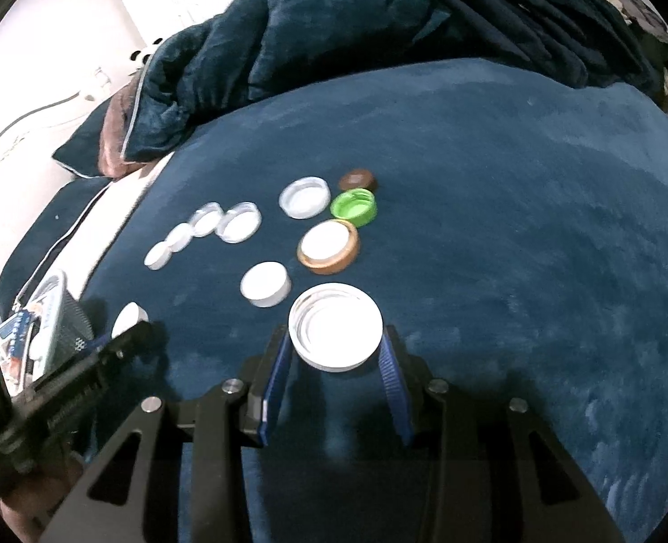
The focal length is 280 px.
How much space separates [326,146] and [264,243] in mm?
138

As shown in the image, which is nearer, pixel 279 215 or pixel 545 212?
pixel 545 212

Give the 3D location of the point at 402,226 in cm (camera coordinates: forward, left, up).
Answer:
(17.4, -4.4, 2.9)

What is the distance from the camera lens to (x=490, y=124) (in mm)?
213

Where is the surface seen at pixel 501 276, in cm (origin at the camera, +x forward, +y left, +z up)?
(12.9, -9.0, -0.3)

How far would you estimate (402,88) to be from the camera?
320 mm

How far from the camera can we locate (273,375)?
8.6 cm

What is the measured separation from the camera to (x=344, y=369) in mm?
113

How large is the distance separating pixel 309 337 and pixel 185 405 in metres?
0.062

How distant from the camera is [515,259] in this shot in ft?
0.429

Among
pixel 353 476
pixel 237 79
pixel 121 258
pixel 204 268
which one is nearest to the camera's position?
pixel 353 476

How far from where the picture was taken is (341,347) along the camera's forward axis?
11.6cm

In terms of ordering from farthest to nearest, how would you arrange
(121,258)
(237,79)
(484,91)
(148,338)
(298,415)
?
1. (237,79)
2. (121,258)
3. (484,91)
4. (148,338)
5. (298,415)

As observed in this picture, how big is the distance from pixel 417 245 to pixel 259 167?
0.735 ft

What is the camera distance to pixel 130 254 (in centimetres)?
30.8

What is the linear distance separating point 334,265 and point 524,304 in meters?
0.111

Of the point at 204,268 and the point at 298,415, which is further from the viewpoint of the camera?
the point at 204,268

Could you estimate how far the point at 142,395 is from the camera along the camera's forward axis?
0.521 feet

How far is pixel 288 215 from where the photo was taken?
22.6cm

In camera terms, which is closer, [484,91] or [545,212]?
[545,212]

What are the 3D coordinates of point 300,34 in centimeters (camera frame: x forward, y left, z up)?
(36.9, 6.0, 44.0)

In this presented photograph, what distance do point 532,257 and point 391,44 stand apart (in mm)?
454

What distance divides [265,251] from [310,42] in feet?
1.453
